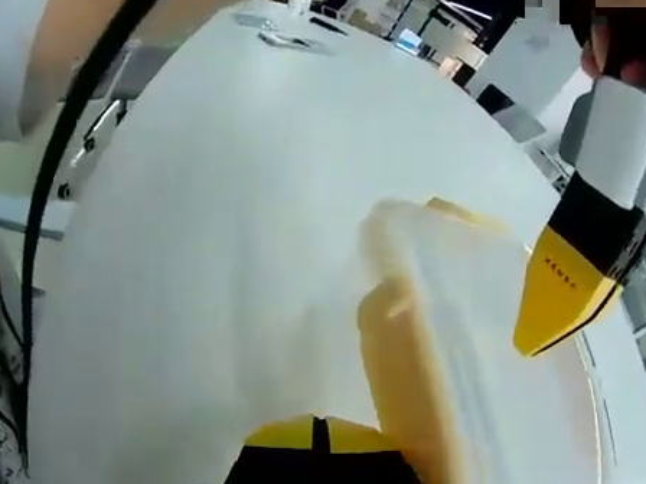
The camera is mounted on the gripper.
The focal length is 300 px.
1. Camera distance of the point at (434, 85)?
0.905 metres
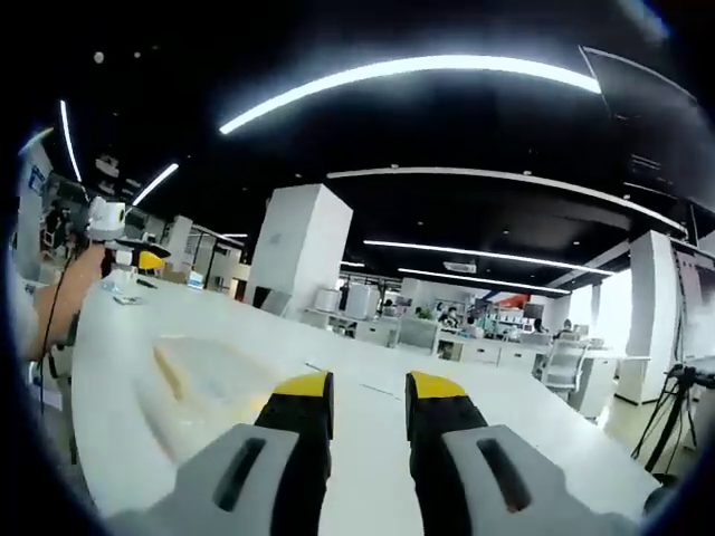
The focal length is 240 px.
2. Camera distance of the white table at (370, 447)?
0.249 metres
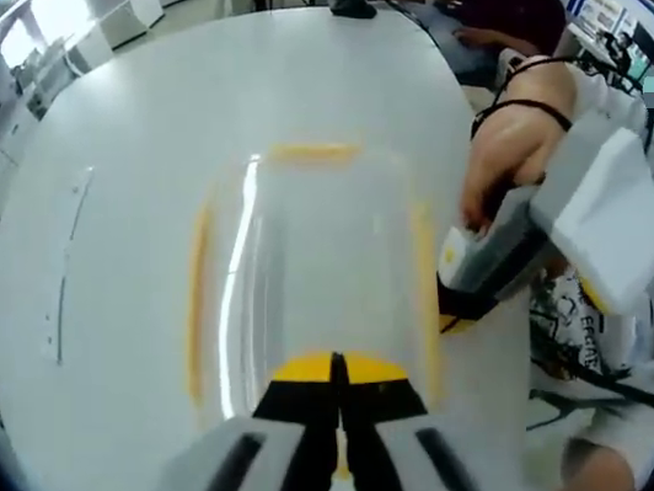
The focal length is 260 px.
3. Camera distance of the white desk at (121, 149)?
0.268 metres
